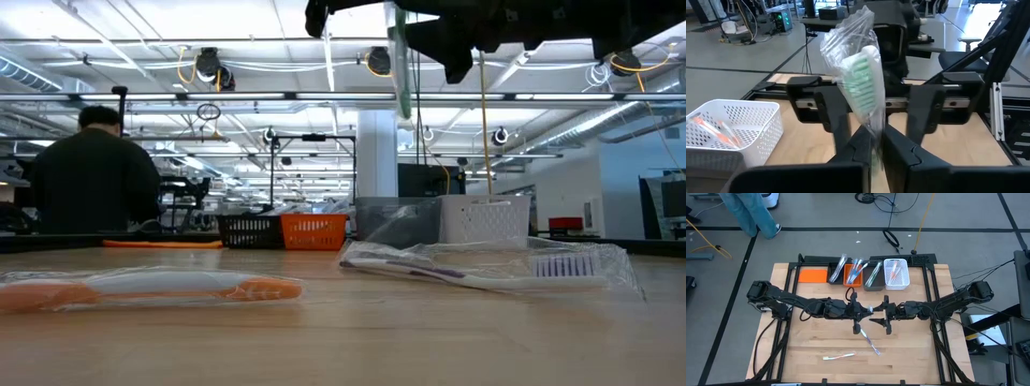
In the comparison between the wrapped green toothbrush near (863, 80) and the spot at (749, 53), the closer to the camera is the wrapped green toothbrush near (863, 80).
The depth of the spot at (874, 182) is 34.8 cm.
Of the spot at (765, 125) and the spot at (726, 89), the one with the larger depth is the spot at (726, 89).
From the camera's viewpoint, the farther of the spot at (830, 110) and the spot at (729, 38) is the spot at (729, 38).
